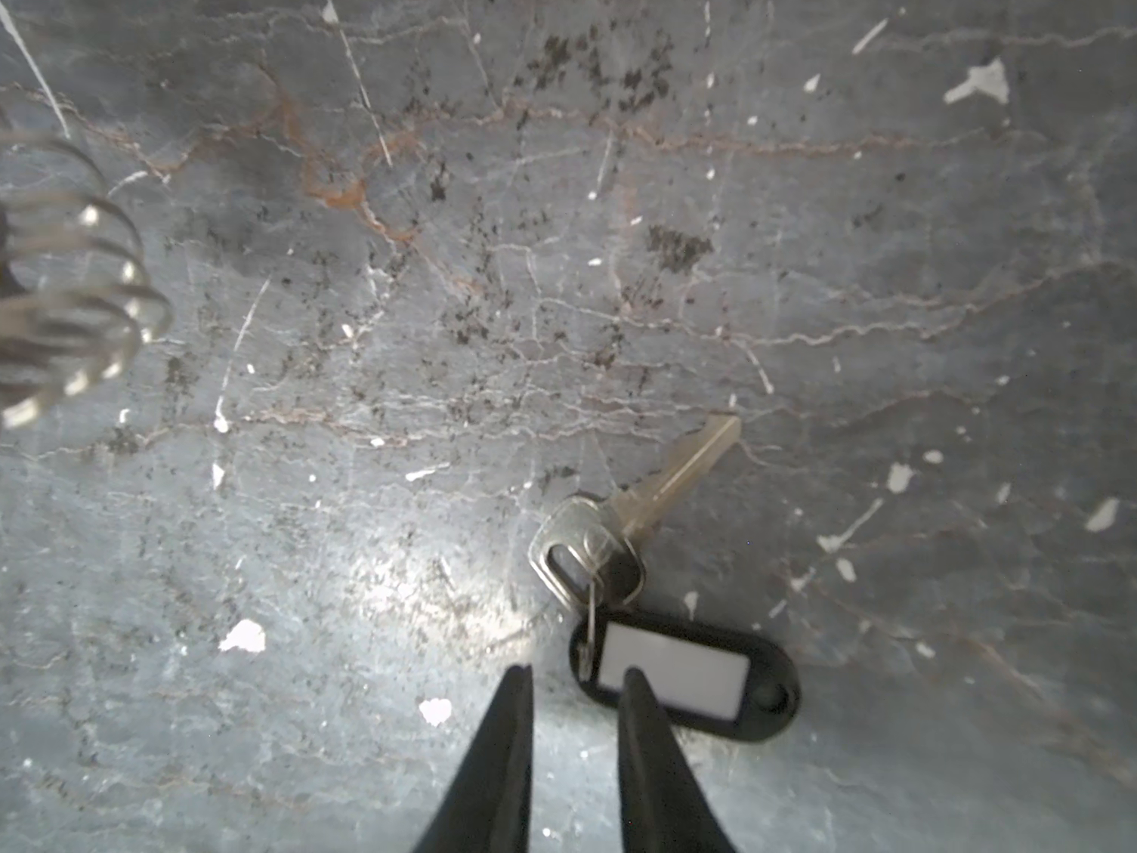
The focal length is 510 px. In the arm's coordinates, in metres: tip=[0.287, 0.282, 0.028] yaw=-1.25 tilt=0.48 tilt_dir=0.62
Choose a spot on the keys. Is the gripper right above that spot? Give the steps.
Keys: at (682, 676)
Where the gripper would land: (594, 646)
Gap right in the image ≈ 0.019 m
Gap up in the image ≈ -0.005 m
Image right, in the arm's axes = (cos(yaw), sin(yaw)) = (cos(-1.25), sin(-1.25)) = (0.315, -0.949)
Image up, in the arm's axes = (-sin(yaw), cos(yaw)) = (0.949, 0.315)
Move = gap right * image right + gap up * image up = 0.019 * (0.315, -0.949) + (-0.005) * (0.949, 0.315) = (0.001, -0.020) m
Goal = tip + move = (0.287, 0.282) + (0.001, -0.020) = (0.288, 0.262) m
Length of the move = sqrt(0.001^2 + (-0.020)^2) = 0.02002 m
Lined up (within 0.02 m)? 0.02002 >= 0.02, so no
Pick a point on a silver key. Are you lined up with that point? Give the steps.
Silver key: at (665, 480)
Where the gripper would land: (594, 646)
Gap right in the image ≈ 0.015 m
Gap up in the image ≈ 0.034 m
Image right, in the arm's axes = (cos(yaw), sin(yaw)) = (cos(-1.25), sin(-1.25)) = (0.315, -0.949)
Image up, in the arm's axes = (-sin(yaw), cos(yaw)) = (0.949, 0.315)
Move = gap right * image right + gap up * image up = 0.015 * (0.315, -0.949) + 0.034 * (0.949, 0.315) = (0.037, -0.004) m
Goal = tip + move = (0.287, 0.282) + (0.037, -0.004) = (0.324, 0.278) m
Length of the move = sqrt(0.037^2 + (-0.004)^2) = 0.037 m
Lined up (within 0.02 m)? 0.037 >= 0.02, so no
